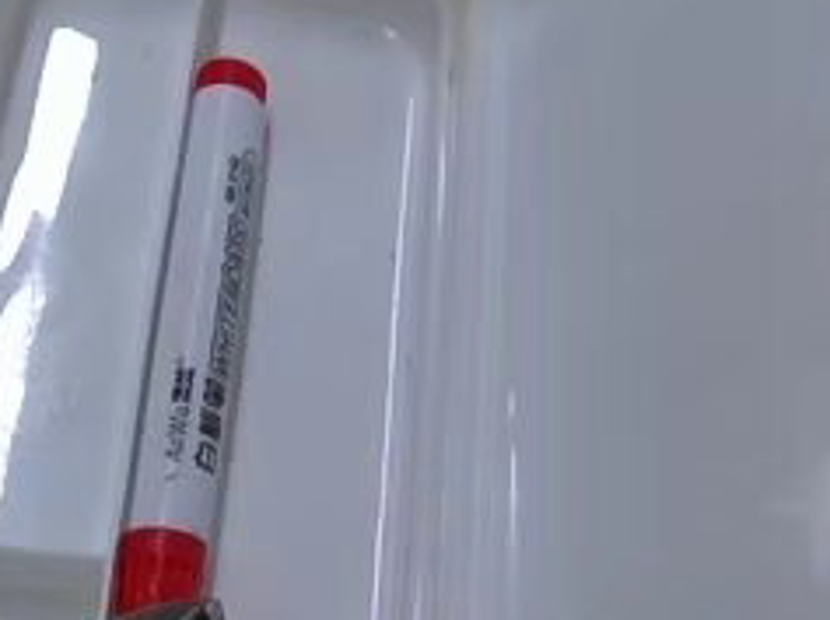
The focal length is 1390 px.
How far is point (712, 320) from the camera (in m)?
0.207
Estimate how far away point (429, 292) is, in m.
0.263
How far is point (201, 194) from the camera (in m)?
0.244
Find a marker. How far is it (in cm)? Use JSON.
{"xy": [183, 439], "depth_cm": 22.4}
